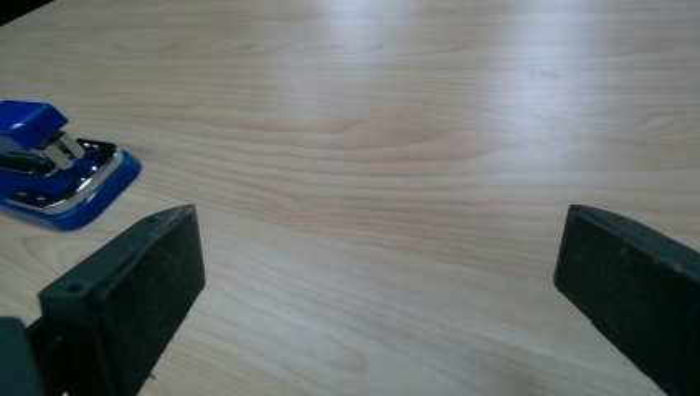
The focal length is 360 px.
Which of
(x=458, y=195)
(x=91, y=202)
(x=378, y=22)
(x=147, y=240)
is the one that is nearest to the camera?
(x=147, y=240)

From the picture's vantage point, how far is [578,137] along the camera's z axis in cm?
18.1

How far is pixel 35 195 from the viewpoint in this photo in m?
0.20

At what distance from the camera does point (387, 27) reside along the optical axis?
304mm

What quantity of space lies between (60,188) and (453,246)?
0.21m

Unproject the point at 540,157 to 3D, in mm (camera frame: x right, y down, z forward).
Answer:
(94, -20, 176)

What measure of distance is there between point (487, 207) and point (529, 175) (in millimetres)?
28

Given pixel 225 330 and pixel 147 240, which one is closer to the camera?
pixel 147 240

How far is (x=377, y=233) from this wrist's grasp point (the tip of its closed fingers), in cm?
5.1

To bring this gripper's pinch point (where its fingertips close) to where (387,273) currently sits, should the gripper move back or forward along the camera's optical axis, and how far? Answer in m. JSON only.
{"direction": "forward", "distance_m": 0.035}

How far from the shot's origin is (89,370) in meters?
0.06

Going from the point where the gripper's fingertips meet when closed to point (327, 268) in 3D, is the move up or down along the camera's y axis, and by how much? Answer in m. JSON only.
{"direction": "down", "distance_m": 0.024}

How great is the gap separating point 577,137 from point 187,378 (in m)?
0.21

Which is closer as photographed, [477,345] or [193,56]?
[477,345]

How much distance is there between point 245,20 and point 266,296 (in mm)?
325

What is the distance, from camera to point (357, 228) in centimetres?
16.6

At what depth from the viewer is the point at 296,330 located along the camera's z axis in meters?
0.14

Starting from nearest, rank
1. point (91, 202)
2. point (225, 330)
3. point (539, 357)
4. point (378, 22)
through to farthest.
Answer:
point (539, 357) → point (225, 330) → point (91, 202) → point (378, 22)

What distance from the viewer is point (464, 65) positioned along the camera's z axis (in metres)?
0.24

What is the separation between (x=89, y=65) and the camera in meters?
0.36

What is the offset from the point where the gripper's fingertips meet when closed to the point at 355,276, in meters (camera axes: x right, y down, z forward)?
(-0.006, 0.026, 0.037)

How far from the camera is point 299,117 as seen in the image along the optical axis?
234 mm

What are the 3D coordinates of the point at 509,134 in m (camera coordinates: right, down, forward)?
(0.085, -0.034, 0.191)

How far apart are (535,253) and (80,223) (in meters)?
0.23

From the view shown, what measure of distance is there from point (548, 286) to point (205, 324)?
13.5 cm

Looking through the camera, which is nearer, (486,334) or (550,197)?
(486,334)

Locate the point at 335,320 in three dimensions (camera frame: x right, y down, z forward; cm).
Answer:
(-0.5, 4.7, 13.7)
